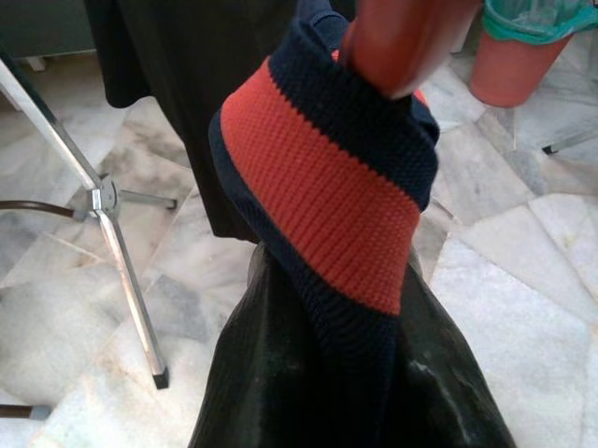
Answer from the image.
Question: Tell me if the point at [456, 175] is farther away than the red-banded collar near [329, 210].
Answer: Yes

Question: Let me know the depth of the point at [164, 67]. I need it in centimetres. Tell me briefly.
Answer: Roughly 51.2 cm from the viewpoint.

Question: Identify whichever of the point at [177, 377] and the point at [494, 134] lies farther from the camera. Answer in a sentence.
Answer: The more distant is the point at [494, 134].

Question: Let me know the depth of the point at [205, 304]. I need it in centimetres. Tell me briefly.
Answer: Roughly 82.2 cm.

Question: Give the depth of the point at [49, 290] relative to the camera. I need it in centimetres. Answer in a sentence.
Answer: It's about 85.3 cm away.

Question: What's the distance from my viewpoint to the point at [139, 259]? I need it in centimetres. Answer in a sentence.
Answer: The camera is 89.4 cm from the point at [139, 259].

